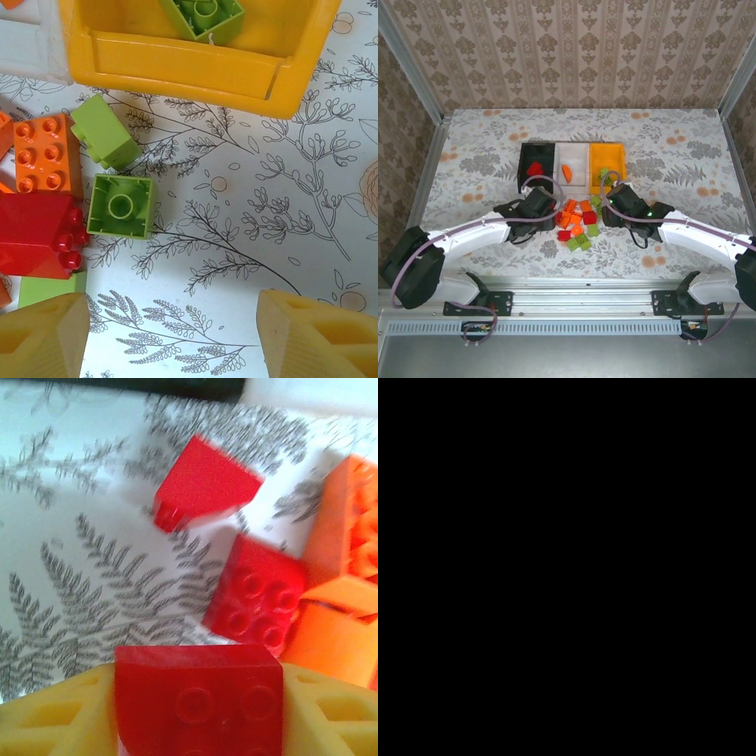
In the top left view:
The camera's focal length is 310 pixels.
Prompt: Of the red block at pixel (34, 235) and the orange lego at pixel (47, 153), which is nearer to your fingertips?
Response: Nearer: the red block

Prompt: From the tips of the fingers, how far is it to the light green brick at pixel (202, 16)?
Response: It measures 152 millimeters.

